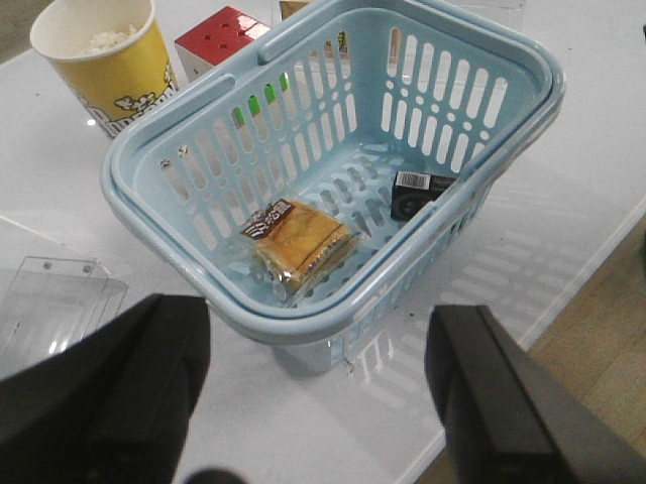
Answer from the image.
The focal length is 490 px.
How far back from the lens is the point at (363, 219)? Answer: approximately 52.3 cm
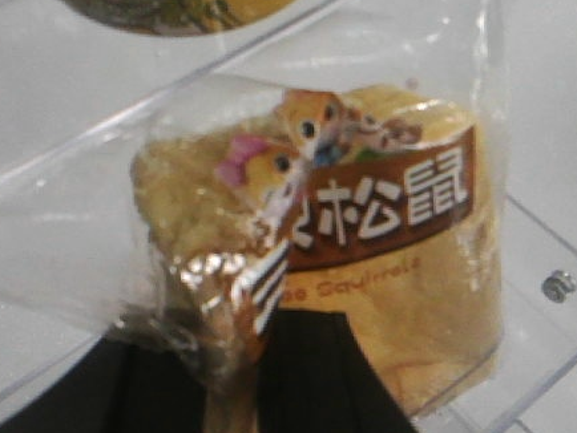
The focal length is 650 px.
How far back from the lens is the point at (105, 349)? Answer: approximately 9.7 cm
